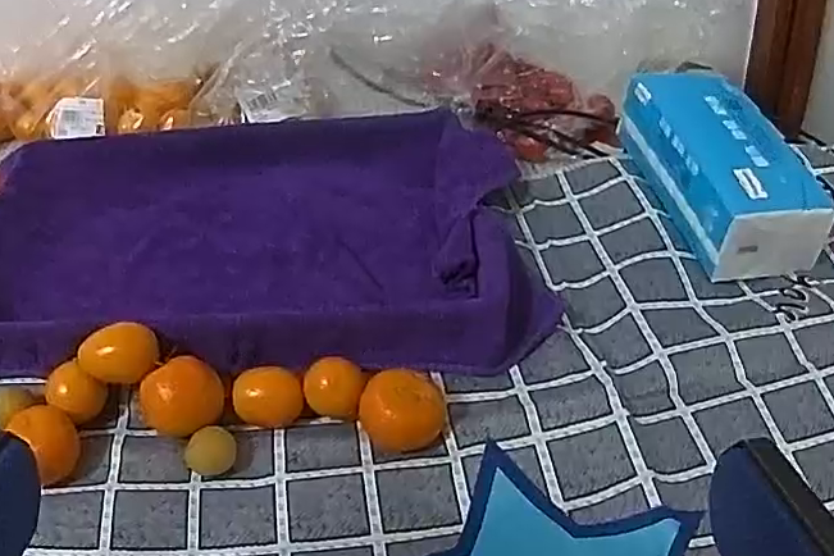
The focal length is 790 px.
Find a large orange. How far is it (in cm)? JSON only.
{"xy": [399, 404], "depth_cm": 36.9}
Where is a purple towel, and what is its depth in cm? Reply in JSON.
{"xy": [320, 236], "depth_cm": 51.2}
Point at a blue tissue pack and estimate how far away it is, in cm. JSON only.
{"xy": [727, 178], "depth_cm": 44.3}
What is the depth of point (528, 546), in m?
0.326
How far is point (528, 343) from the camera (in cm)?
42.1
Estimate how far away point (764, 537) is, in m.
0.089
